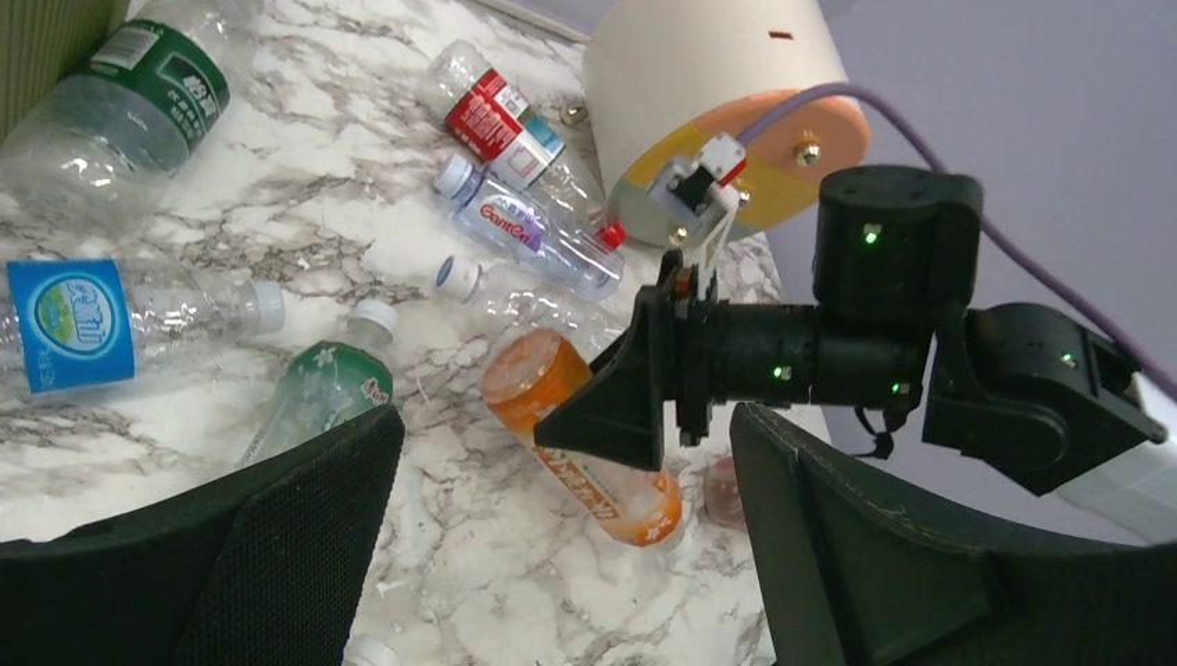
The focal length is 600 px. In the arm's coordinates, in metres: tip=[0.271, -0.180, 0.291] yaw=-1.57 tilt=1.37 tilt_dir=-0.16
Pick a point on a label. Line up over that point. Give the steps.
Label: at (67, 292)
Going straight down, the gripper lands at: (269, 535)
Gap right in the image ≈ -0.120 m
Gap up in the image ≈ 0.092 m
Image right, in the arm's axes = (cos(yaw), sin(yaw)) = (cos(-1.57), sin(-1.57)) = (0.001, -1.000)
Image up, in the arm's axes = (-sin(yaw), cos(yaw)) = (1.000, 0.001)
Move = gap right × image right + gap up × image up = -0.120 × (0.001, -1.000) + 0.092 × (1.000, 0.001) = (0.092, 0.120) m
Goal = tip + move = (0.271, -0.180) + (0.092, 0.120) = (0.363, -0.060) m
Length of the move = √(0.092² + 0.120²) = 0.151 m
Lined up before the move (within 0.02 m)? 0.151 ≥ 0.02, so no
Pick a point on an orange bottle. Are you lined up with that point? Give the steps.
Orange bottle: at (537, 371)
Going straight down, the gripper lands at: (269, 535)
Gap right in the image ≈ 0.100 m
Gap up in the image ≈ 0.089 m
Image right, in the arm's axes = (cos(yaw), sin(yaw)) = (cos(-1.57), sin(-1.57)) = (0.001, -1.000)
Image up, in the arm's axes = (-sin(yaw), cos(yaw)) = (1.000, 0.001)
Move = gap right × image right + gap up × image up = 0.100 × (0.001, -1.000) + 0.089 × (1.000, 0.001) = (0.089, -0.100) m
Goal = tip + move = (0.271, -0.180) + (0.089, -0.100) = (0.360, -0.280) m
Length of the move = √(0.089² + (-0.100)²) = 0.134 m
Lined up (within 0.02 m)? 0.134 ≥ 0.02, so no
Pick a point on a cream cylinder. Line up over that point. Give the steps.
Cream cylinder: at (697, 63)
Going straight down, the gripper lands at: (269, 535)
Gap right in the image ≈ 0.197 m
Gap up in the image ≈ 0.358 m
Image right, in the arm's axes = (cos(yaw), sin(yaw)) = (cos(-1.57), sin(-1.57)) = (0.001, -1.000)
Image up, in the arm's axes = (-sin(yaw), cos(yaw)) = (1.000, 0.001)
Move = gap right × image right + gap up × image up = 0.197 × (0.001, -1.000) + 0.358 × (1.000, 0.001) = (0.358, -0.197) m
Goal = tip + move = (0.271, -0.180) + (0.358, -0.197) = (0.629, -0.377) m
Length of the move = √(0.358² + (-0.197)²) = 0.409 m
Lined up before the move (within 0.02 m)? 0.409 ≥ 0.02, so no
